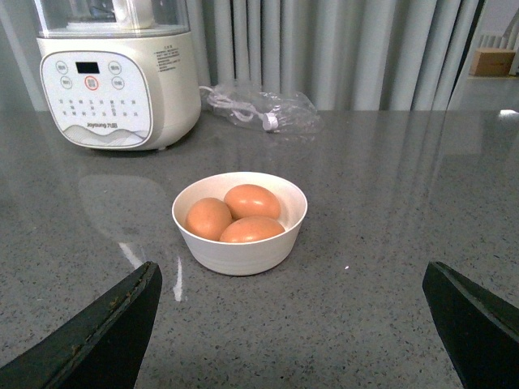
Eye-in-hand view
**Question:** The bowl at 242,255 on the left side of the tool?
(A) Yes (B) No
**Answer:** A

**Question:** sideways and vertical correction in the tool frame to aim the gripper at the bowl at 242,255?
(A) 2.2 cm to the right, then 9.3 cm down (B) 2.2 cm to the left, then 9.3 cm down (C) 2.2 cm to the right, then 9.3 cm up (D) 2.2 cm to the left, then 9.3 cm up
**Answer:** B

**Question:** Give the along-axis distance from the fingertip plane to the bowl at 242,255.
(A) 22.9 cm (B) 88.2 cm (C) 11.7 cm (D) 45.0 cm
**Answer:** C

